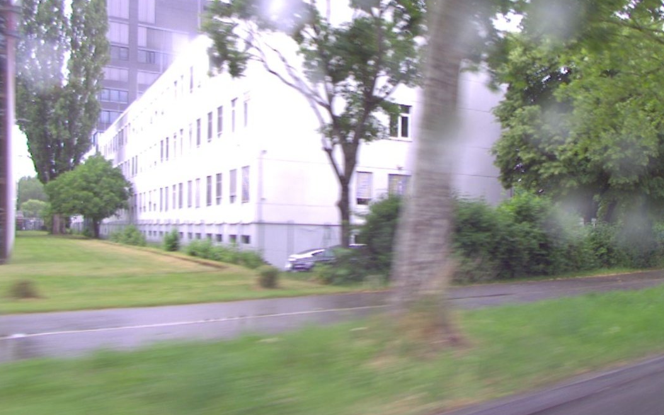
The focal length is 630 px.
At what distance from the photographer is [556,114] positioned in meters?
31.3

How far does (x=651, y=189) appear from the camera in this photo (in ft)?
95.9

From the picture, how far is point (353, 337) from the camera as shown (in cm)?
772

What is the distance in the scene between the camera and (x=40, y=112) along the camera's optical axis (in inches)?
2680

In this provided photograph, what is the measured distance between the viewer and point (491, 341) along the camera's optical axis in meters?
7.96

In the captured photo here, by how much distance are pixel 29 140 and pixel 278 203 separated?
49.1 meters

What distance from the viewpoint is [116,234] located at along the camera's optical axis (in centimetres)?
4891

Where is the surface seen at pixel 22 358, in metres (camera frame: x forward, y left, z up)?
(6.87, 3.38, -1.59)

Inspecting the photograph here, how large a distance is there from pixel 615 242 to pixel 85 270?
22909 millimetres

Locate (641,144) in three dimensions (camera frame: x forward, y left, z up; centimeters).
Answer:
(2892, -1442, 283)

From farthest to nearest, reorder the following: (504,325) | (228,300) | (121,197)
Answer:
1. (121,197)
2. (228,300)
3. (504,325)

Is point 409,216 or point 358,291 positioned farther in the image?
point 358,291

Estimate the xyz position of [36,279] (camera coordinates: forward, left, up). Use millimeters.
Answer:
(14250, 6645, -1578)

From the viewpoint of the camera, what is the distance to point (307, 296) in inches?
539

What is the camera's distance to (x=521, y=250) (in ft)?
69.5

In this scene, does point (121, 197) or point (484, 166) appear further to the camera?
point (121, 197)

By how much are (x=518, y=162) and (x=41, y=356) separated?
2987 centimetres

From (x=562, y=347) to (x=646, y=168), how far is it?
83.8 ft

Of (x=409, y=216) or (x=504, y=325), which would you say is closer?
(x=409, y=216)

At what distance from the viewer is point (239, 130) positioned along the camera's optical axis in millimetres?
34837

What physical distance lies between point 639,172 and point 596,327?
72.5ft

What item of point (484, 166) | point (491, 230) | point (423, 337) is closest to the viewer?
point (423, 337)

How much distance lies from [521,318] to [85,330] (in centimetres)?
683
